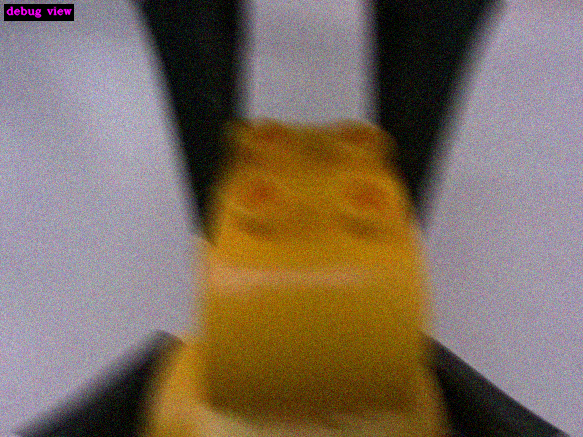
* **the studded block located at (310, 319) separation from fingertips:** 0.045 metres
